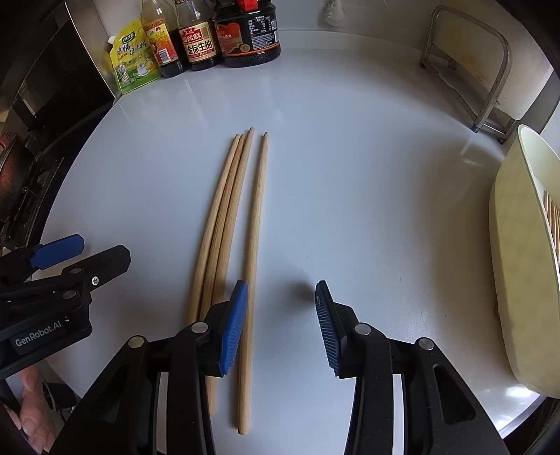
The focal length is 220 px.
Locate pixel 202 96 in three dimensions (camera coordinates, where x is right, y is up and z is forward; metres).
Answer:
(-0.107, 0.194, 0.234)

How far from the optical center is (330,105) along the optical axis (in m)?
0.200

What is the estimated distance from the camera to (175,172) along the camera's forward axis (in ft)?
0.592

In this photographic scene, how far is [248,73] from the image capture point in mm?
251

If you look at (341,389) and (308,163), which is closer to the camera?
(341,389)

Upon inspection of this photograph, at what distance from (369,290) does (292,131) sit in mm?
153

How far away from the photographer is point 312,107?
20.0cm

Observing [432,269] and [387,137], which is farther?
[387,137]

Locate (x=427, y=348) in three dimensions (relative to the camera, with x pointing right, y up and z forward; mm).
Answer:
(56, -42, 60)

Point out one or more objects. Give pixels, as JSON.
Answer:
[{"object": "metal rack", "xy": [473, 70]}, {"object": "cream utensil holder", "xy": [518, 266]}]

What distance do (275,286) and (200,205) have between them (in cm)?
8.8

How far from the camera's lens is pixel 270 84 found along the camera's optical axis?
228 millimetres

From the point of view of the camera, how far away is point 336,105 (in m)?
0.200

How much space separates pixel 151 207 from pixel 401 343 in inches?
8.11

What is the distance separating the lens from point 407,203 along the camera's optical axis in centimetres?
14.8

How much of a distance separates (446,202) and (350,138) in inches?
4.13

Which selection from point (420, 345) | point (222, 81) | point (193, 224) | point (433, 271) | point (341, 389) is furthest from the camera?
point (222, 81)

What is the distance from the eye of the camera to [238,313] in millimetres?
98
